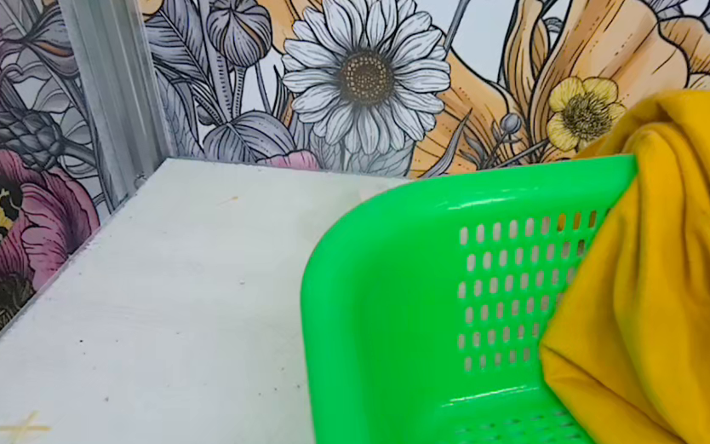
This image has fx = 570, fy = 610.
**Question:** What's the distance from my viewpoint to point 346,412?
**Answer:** 14.5 cm

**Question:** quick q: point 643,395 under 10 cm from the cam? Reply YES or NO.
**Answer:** NO

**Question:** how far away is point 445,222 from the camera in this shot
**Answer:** 23.3 cm

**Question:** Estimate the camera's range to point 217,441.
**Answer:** 25.3 cm

